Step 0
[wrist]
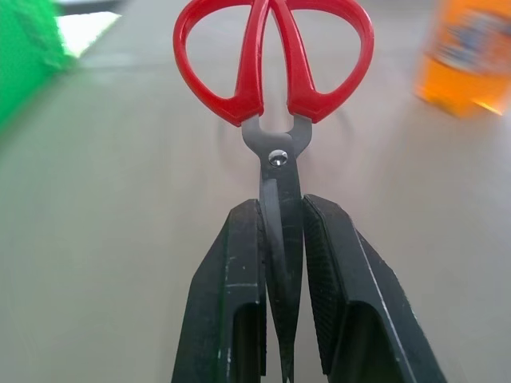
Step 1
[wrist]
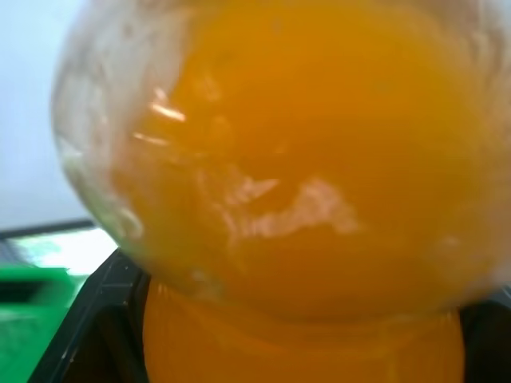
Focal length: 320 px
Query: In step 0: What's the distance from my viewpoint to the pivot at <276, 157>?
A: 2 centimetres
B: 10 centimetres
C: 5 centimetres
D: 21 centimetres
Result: B
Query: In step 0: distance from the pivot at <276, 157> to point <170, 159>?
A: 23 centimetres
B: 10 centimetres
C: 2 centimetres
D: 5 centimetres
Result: B
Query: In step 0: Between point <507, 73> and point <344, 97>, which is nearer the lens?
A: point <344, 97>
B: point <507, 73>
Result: A
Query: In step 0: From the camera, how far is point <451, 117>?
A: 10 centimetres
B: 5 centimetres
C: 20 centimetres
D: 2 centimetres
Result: C
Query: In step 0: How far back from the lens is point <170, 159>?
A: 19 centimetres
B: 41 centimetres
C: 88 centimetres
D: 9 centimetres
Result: A
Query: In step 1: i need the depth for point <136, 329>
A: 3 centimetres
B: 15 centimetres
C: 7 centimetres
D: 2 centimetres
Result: C
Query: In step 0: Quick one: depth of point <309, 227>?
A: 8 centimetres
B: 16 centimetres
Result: A
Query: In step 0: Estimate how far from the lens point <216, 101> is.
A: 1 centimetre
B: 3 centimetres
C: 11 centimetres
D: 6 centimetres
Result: C
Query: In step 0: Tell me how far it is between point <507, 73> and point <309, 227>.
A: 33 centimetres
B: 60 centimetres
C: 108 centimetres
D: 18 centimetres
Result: D
